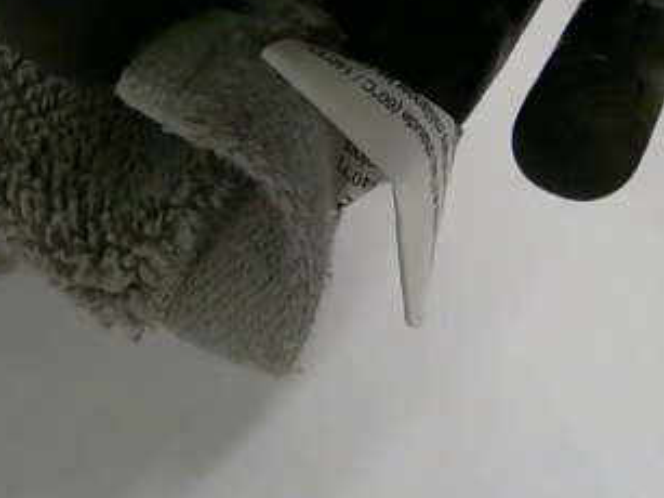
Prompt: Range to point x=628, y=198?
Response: 380mm

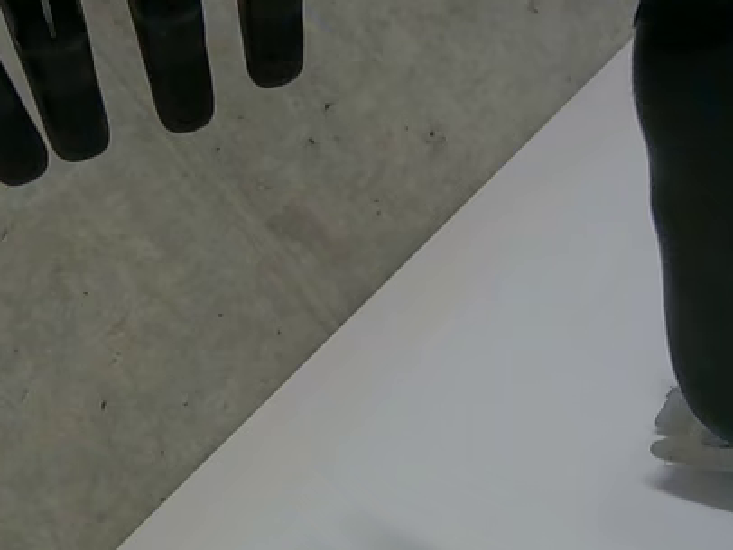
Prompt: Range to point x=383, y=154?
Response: 725mm

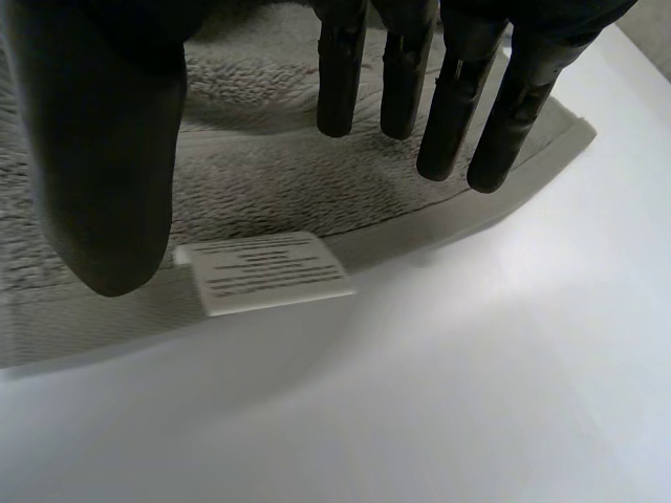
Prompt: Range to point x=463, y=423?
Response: 158mm

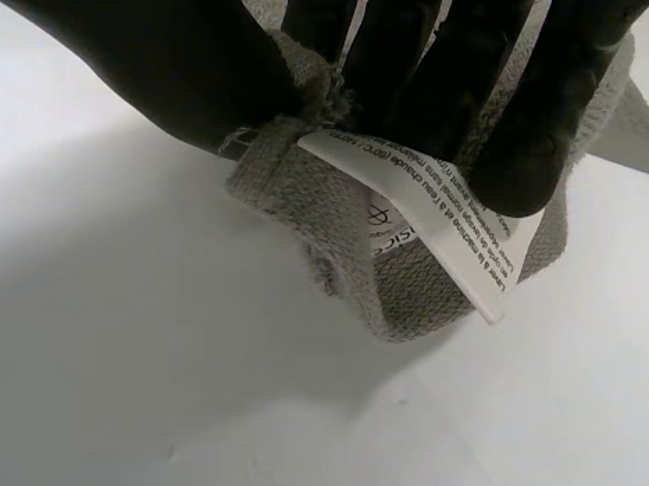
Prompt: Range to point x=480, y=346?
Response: 176mm

